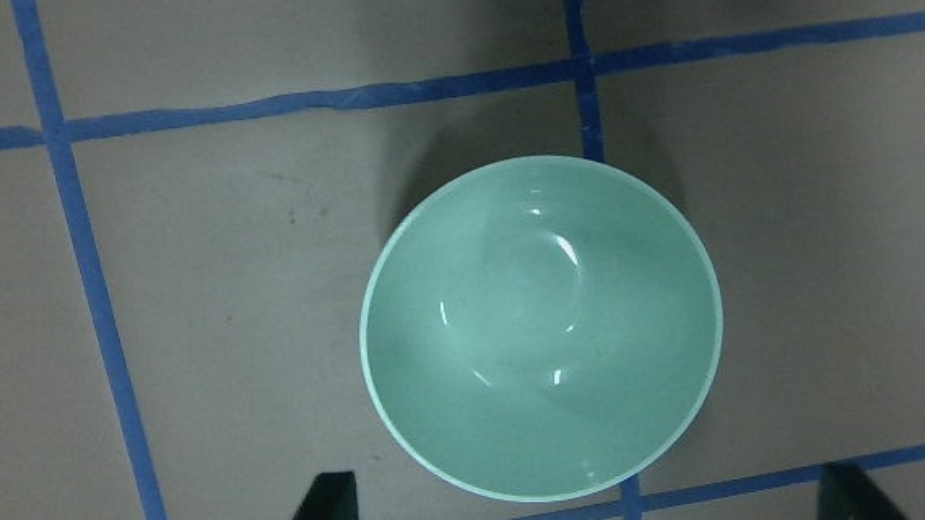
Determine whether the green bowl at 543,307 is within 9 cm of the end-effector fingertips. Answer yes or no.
No
